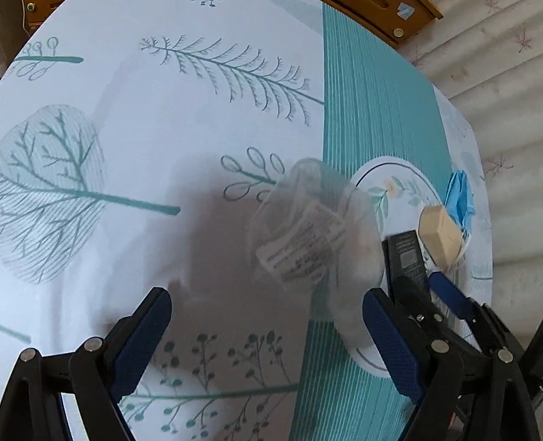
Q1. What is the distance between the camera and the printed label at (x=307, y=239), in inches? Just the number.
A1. 6.2

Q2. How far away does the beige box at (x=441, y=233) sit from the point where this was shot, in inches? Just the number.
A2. 7.8

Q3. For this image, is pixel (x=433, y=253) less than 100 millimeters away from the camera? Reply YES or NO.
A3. NO

